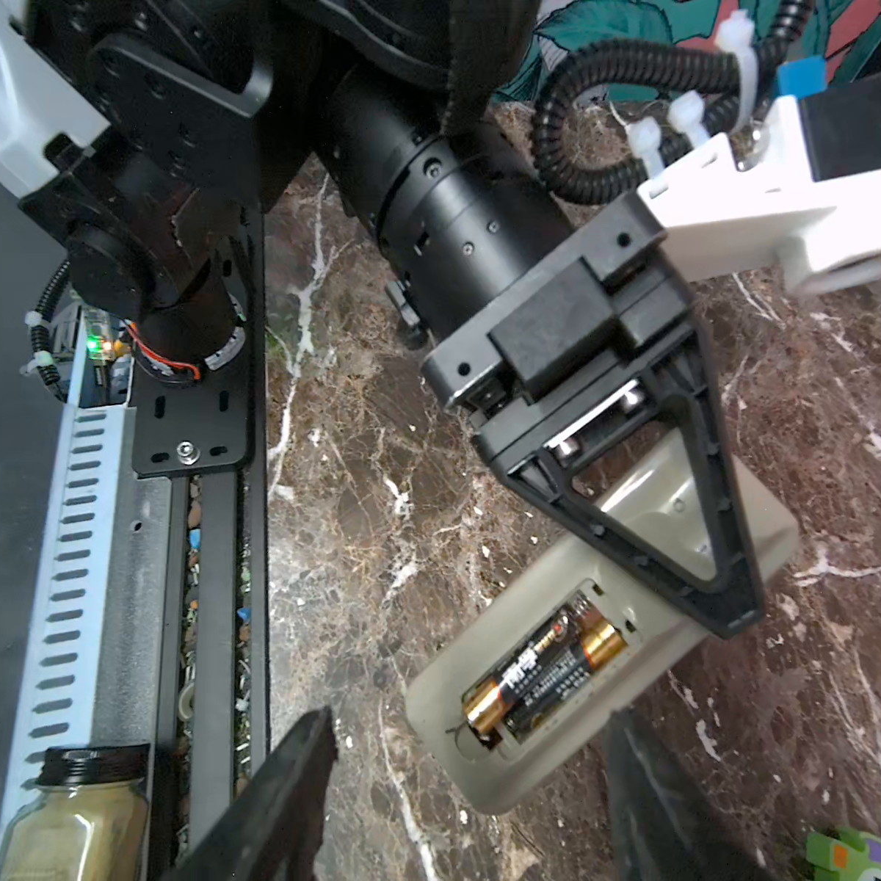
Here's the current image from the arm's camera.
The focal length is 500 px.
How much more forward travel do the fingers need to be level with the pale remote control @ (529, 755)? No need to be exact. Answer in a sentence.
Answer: Depth-wise, along the approach, the pale remote control @ (529, 755) lies in front of the fingers by 4 centimetres.
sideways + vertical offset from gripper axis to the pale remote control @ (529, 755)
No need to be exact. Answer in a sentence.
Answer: To line the gripper up with the pale remote control @ (529, 755) in its own frame, it should move 2 centimetres to the right and 6 centimetres down.
